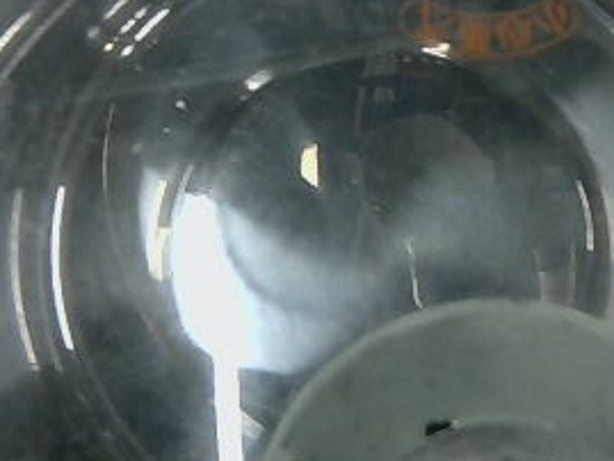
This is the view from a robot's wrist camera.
How far does the spot at (405, 74) lie from the point of view of this shot?
9.2 in

Checking: how far is the spot at (281, 158) from my camera right now?
9.4 in

Quick one: depth of the spot at (181, 51)?
8.9 in

At what distance from the camera does the spot at (316, 277) appear?
9.8 in

